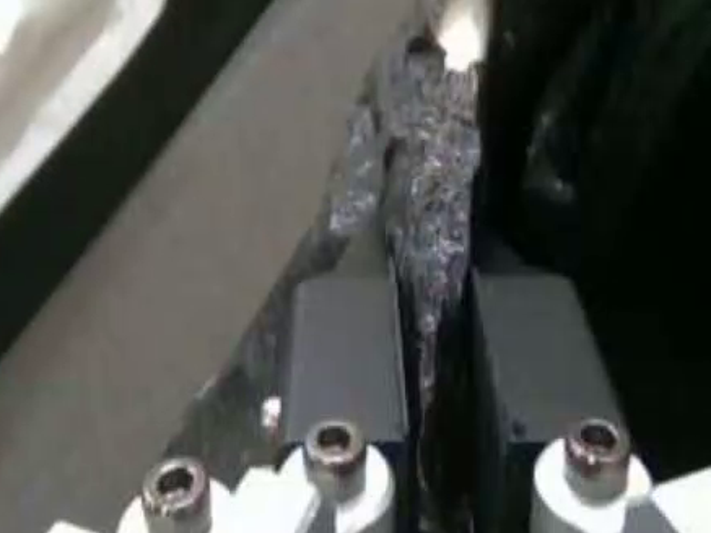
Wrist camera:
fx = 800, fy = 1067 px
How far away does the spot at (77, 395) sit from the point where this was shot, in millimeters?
Depth: 547 mm.
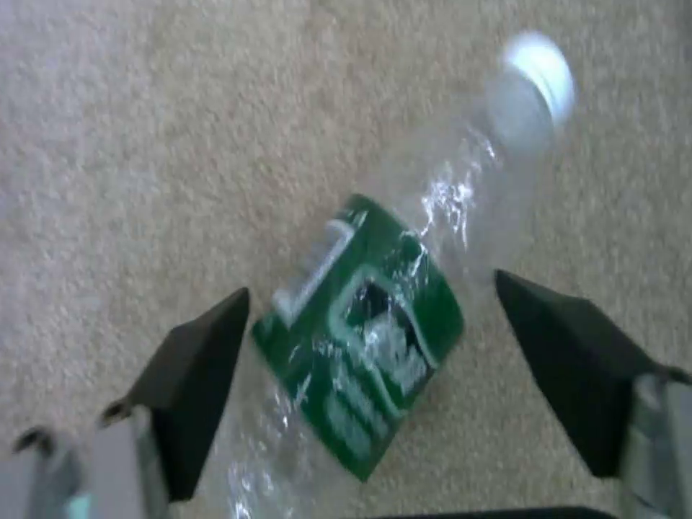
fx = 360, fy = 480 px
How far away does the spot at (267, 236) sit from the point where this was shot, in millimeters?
Depth: 176 mm.
